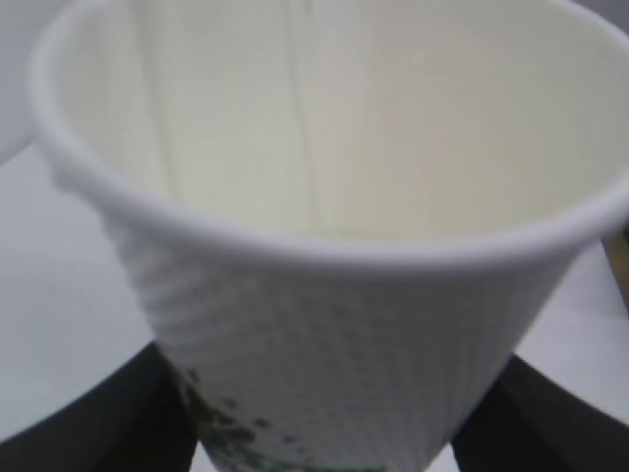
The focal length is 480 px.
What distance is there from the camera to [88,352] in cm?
31.7

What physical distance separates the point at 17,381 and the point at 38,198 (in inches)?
8.33

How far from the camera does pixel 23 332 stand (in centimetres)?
33.1

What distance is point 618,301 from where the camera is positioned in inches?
13.63

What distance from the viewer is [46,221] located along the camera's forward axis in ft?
1.408

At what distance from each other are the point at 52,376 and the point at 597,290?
14.78 inches

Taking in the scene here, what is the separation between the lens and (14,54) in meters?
0.545

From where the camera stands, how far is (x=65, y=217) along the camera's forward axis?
43.4cm

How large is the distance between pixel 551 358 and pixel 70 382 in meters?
0.301

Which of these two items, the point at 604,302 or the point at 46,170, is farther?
the point at 46,170

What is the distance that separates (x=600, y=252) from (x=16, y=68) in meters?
0.623

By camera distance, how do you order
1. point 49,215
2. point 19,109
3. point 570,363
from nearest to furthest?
point 570,363, point 49,215, point 19,109

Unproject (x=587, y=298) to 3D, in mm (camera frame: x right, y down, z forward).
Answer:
(196, 56, 350)

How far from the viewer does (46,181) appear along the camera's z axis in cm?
48.2

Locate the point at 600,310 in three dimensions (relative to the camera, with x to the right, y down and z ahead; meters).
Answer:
(0.199, 0.063, 0.341)

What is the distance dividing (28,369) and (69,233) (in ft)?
0.457

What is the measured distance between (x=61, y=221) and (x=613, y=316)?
44.3 cm

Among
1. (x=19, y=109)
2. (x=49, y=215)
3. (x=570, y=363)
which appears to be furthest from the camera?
(x=19, y=109)

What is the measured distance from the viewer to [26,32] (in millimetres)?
542

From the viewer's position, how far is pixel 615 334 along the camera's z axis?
0.323 m

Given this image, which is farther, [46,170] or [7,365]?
[46,170]

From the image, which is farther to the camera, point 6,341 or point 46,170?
point 46,170

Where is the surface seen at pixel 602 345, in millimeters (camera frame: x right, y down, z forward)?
(188, 82, 318)
